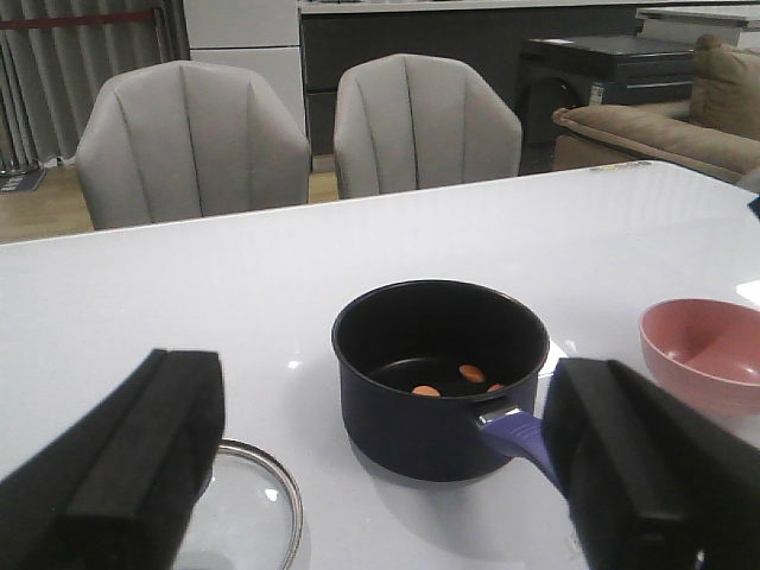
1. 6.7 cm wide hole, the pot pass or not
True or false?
False
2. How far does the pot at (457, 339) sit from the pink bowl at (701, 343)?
Around 22.9 cm, point to point.
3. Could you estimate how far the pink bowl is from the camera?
Somewhere near 55.0 cm.
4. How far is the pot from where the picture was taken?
Its depth is about 54.0 cm.
